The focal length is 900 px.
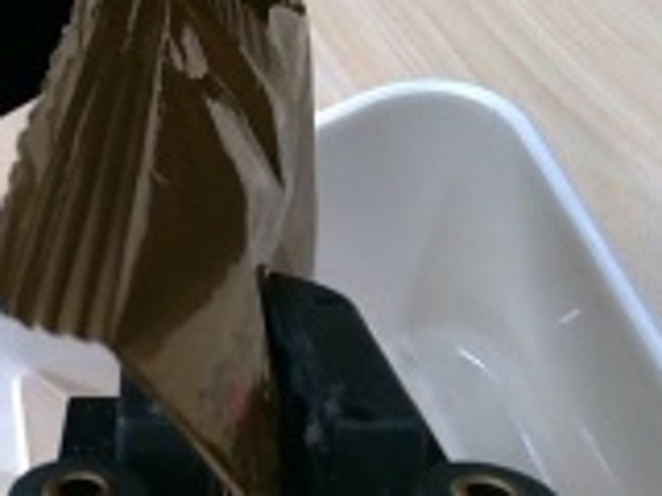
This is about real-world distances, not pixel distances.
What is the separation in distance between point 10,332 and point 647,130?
0.190 metres

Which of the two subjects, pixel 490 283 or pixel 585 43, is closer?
pixel 490 283

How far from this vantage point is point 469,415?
0.242 meters

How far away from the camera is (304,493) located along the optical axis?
0.259 ft

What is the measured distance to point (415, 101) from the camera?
0.187 metres

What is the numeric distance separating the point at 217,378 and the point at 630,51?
25.5 centimetres

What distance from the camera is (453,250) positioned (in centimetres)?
22.5

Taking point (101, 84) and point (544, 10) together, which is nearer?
point (101, 84)

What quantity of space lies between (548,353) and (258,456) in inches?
6.23

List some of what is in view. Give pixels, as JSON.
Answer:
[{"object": "tray", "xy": [552, 258]}, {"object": "crinkled bag", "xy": [175, 179]}]

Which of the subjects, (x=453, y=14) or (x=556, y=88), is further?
(x=453, y=14)

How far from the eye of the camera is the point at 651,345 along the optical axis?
14.9cm

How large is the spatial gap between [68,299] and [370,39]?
0.280 meters

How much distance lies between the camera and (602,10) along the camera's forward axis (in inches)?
12.30

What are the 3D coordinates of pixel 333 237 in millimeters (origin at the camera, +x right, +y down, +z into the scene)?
(0, -2, 219)

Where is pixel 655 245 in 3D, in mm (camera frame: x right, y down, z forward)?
(84, 0, 263)

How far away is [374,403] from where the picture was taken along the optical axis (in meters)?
0.079

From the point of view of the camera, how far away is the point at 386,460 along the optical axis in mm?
77
